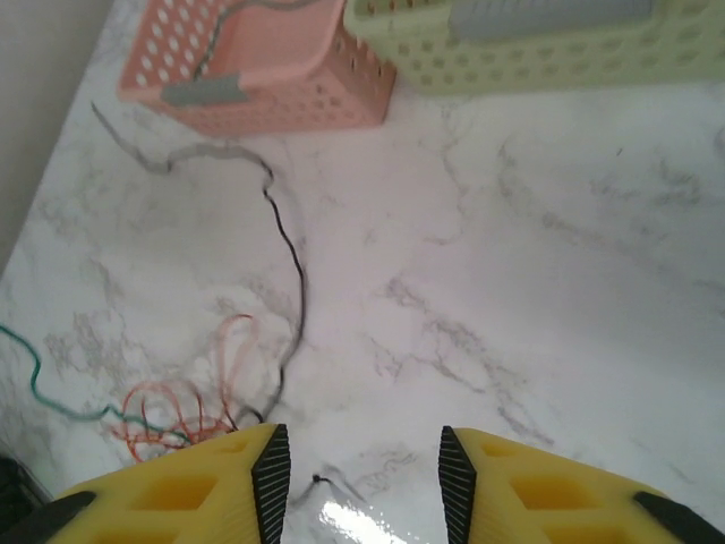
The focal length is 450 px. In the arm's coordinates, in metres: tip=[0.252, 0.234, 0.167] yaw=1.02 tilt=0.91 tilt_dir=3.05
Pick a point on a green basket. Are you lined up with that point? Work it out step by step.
Green basket: at (675, 44)
Where the gripper would land if lowered vertically: (522, 436)
Gap right in the image ~ 0.092 m
Gap up in the image ~ 0.162 m
Image right, in the arm's axes = (cos(yaw), sin(yaw)) = (cos(1.02), sin(1.02)) = (0.523, 0.852)
Image up, in the arm's axes = (-sin(yaw), cos(yaw)) = (-0.852, 0.523)
Move = gap right * image right + gap up * image up = 0.092 * (0.523, 0.852) + 0.162 * (-0.852, 0.523) = (-0.090, 0.163) m
Goal = tip + move = (0.252, 0.234) + (-0.090, 0.163) = (0.162, 0.397) m
Length of the move = sqrt((-0.090)**2 + 0.163**2) = 0.186 m
Lined up (within 0.02 m)? 0.186 >= 0.02, so no
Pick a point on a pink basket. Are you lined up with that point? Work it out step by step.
Pink basket: at (286, 70)
Where the gripper would land if lowered vertically: (522, 436)
Gap right in the image ~ -0.088 m
Gap up in the image ~ 0.193 m
Image right, in the arm's axes = (cos(yaw), sin(yaw)) = (cos(1.02), sin(1.02)) = (0.523, 0.852)
Image up, in the arm's axes = (-sin(yaw), cos(yaw)) = (-0.852, 0.523)
Move = gap right * image right + gap up * image up = -0.088 * (0.523, 0.852) + 0.193 * (-0.852, 0.523) = (-0.210, 0.026) m
Goal = tip + move = (0.252, 0.234) + (-0.210, 0.026) = (0.042, 0.260) m
Length of the move = sqrt((-0.210)**2 + 0.026**2) = 0.212 m
Lined up (within 0.02 m)? 0.212 >= 0.02, so no
